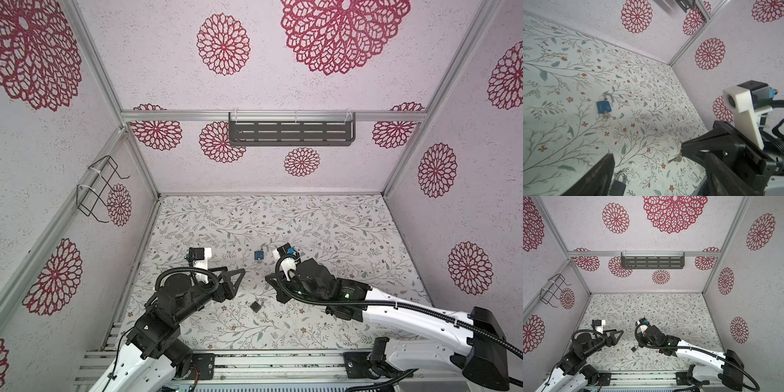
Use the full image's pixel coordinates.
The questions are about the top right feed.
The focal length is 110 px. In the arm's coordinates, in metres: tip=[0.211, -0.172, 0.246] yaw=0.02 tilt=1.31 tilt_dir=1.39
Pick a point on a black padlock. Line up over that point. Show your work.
Black padlock: pixel (618, 186)
Spot straight below the gripper: (586, 192)
Error right in the picture ~ 0.060 m
Error up in the picture ~ 0.014 m
Picture right, in the arm's axes = (cos(yaw), sin(yaw)) = (cos(0.02), sin(0.02)) = (1.000, 0.020)
Picture up, in the arm's axes = (-sin(yaw), cos(yaw)) = (-0.020, 1.000)
Move = error right * picture right + error up * picture up = 0.060 * (1.000, 0.020) + 0.014 * (-0.020, 1.000) = (0.060, 0.015) m
Target = tip + move = (0.211, -0.172) + (0.060, 0.015) = (0.271, -0.157) m
Distance to move = sqrt(0.060**2 + 0.015**2) = 0.062 m
Already lined up (within 0.02 m)? 0.062 >= 0.02, so no
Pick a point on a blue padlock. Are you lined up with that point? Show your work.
Blue padlock: pixel (604, 107)
Spot straight below the gripper: (586, 192)
Error right in the picture ~ -0.036 m (measured in the arm's xy plane; from this camera angle, the point appears right of the landing spot)
Error up in the picture ~ 0.193 m
Picture right, in the arm's axes = (cos(yaw), sin(yaw)) = (cos(0.02), sin(0.02)) = (1.000, 0.020)
Picture up, in the arm's axes = (-sin(yaw), cos(yaw)) = (-0.020, 1.000)
Move = error right * picture right + error up * picture up = -0.036 * (1.000, 0.020) + 0.193 * (-0.020, 1.000) = (-0.040, 0.192) m
Target = tip + move = (0.211, -0.172) + (-0.040, 0.192) = (0.171, 0.020) m
Distance to move = sqrt((-0.040)**2 + 0.192**2) = 0.196 m
Lined up (within 0.02 m)? 0.196 >= 0.02, so no
